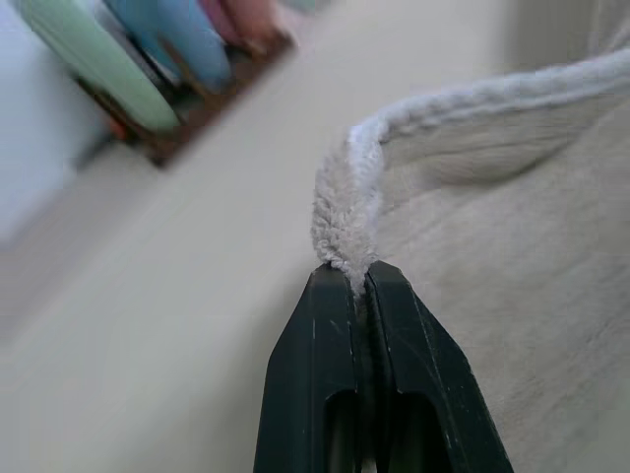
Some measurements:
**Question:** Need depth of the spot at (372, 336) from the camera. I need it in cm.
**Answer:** 7 centimetres.

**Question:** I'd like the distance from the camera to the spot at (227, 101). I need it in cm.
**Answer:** Roughly 42 centimetres from the viewpoint.

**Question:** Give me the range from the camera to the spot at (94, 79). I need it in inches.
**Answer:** 13 inches from the camera.

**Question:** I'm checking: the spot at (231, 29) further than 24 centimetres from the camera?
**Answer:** Yes.

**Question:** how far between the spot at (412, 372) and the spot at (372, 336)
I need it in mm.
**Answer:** The distance is about 12 millimetres.

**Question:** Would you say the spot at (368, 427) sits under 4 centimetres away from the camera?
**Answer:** No.

